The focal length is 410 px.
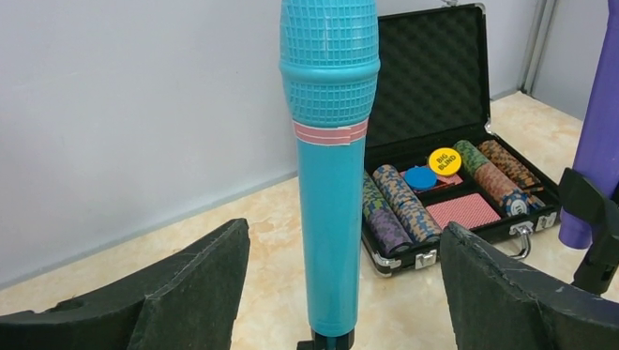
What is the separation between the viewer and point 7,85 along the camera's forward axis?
1.554 ft

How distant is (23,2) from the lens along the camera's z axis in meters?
0.444

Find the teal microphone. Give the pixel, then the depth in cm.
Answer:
[330,188], 19.6 cm

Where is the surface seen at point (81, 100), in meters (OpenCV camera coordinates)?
(-0.278, -0.090, 0.515)

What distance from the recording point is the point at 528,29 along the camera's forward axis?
0.832 metres

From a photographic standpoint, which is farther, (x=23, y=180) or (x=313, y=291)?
(x=23, y=180)

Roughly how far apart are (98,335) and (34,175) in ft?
1.858

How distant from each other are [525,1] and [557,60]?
146 millimetres

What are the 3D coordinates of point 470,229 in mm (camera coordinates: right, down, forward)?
(207, 70, 506)

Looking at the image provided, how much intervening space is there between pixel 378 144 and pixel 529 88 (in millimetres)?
483

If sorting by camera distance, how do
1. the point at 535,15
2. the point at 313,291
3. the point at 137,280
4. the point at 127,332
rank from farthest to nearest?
the point at 535,15 → the point at 313,291 → the point at 137,280 → the point at 127,332

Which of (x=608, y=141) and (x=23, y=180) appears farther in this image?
(x=23, y=180)

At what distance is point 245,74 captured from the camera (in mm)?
597

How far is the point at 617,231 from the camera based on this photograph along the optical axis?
0.245 metres

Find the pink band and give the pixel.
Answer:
(330, 131)

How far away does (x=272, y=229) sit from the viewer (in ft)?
1.956

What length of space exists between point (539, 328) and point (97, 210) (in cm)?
62.7

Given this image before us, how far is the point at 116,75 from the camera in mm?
520

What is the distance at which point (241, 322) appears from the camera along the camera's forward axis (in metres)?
0.479
